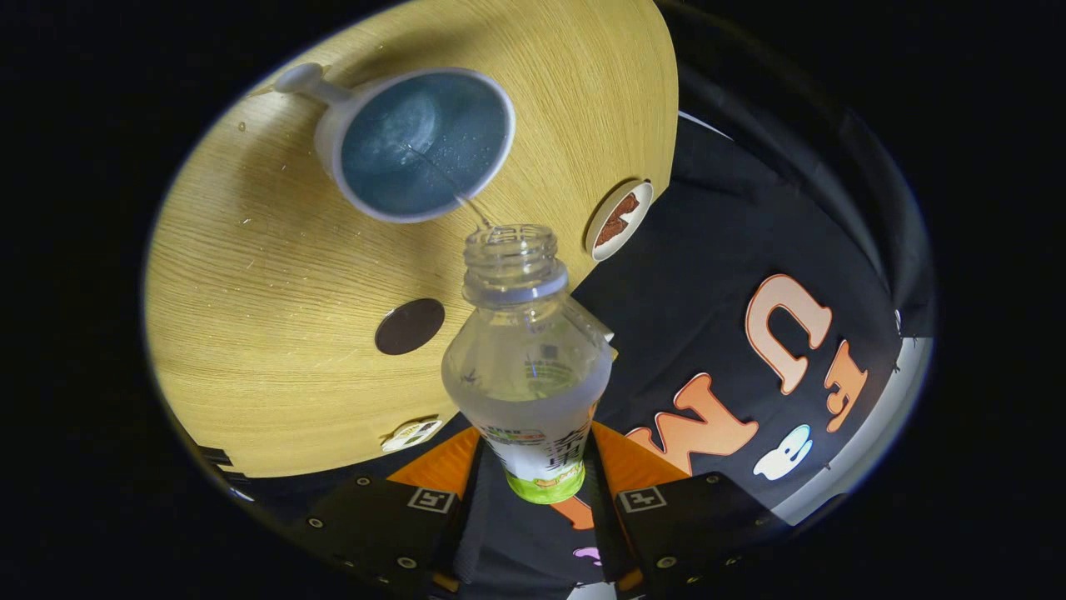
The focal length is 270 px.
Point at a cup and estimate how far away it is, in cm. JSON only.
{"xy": [415, 142], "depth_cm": 13.7}
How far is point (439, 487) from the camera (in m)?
0.078
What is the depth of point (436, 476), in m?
0.086
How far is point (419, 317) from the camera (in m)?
0.357
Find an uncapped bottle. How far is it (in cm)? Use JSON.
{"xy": [528, 366], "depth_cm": 8.0}
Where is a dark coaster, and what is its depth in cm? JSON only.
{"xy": [410, 326], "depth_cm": 35.4}
